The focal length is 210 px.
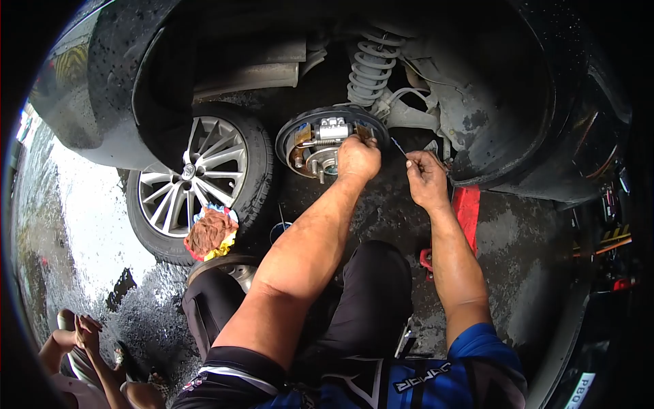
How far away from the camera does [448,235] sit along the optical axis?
0.349 metres

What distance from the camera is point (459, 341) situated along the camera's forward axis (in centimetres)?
24.4

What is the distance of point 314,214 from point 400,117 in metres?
0.492

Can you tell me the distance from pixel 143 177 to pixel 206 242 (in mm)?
386

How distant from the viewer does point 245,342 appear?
0.574 ft

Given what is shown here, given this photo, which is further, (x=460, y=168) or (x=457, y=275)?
(x=460, y=168)

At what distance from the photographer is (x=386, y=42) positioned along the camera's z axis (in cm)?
33.5

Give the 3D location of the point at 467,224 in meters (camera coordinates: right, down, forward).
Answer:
(0.577, 0.043, 0.734)

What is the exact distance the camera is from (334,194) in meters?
0.321

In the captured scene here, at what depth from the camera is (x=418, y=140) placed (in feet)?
3.328

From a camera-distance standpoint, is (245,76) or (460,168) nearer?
(245,76)

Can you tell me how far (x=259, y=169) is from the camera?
593 mm

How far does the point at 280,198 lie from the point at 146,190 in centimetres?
52.5

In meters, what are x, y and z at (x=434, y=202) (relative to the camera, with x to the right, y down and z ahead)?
(0.198, -0.021, 0.353)

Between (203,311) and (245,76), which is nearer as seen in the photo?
(203,311)

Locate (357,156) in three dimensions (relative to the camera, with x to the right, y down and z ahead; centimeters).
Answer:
(5.0, -9.8, 34.6)

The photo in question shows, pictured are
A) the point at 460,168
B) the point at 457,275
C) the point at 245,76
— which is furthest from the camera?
the point at 460,168

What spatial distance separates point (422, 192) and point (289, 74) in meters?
0.425

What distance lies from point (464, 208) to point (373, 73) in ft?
2.042

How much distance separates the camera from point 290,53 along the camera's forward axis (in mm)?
388

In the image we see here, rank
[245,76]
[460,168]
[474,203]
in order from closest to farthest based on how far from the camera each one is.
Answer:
[245,76] < [460,168] < [474,203]

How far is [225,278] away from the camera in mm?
426

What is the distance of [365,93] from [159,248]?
0.764m
